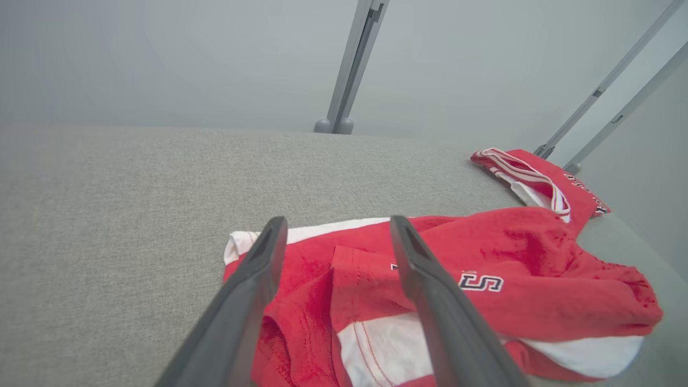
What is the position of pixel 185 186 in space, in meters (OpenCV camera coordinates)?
(-0.135, -0.017, 0.222)

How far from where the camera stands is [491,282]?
0.481 ft

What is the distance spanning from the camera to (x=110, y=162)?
22.4 centimetres

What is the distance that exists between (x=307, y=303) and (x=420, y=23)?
655 mm

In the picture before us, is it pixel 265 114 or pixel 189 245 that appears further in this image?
pixel 265 114

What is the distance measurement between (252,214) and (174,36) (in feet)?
1.37

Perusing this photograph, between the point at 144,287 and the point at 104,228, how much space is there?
0.193ft

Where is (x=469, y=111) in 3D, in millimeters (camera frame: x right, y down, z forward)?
(395, -299, 830)

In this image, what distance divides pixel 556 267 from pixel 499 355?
0.21 meters

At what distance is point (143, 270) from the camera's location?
0.535 ft

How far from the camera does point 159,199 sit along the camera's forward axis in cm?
20.5

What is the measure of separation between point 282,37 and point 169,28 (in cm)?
19.0

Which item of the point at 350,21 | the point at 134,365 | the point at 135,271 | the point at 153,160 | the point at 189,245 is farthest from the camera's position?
the point at 350,21

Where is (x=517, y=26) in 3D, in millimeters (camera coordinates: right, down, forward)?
(447, -465, 659)

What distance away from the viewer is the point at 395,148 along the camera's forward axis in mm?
391

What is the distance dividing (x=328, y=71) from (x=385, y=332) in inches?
22.08

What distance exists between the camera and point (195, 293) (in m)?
0.16

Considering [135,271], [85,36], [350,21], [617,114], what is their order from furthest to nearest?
[617,114], [350,21], [85,36], [135,271]

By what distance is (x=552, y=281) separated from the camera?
0.16m

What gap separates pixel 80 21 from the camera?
0.37 m

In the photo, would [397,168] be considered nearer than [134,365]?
No

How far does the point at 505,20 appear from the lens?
24.94 inches

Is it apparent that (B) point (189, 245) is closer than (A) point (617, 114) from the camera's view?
Yes
